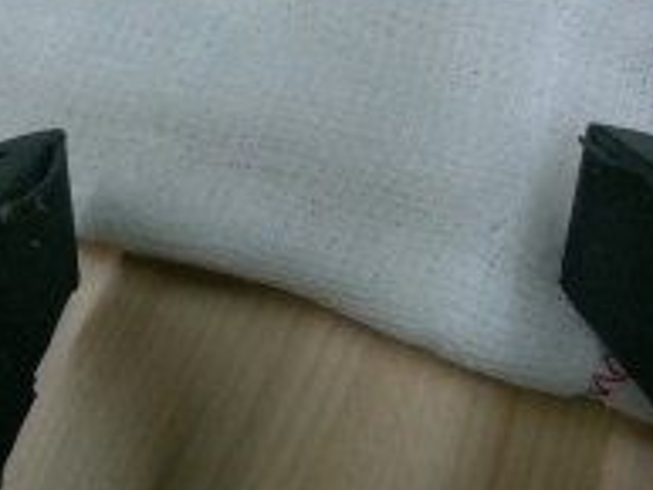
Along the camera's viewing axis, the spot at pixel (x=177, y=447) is 10.2 centimetres out.
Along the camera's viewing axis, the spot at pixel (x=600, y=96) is 10.4 centimetres out.
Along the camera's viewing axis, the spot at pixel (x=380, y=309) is 10.7 centimetres out.
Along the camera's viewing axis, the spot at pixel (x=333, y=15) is 12.2 centimetres out.
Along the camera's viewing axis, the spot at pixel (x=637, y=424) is 10.5 centimetres out.
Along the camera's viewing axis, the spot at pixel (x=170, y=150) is 11.4 centimetres out.
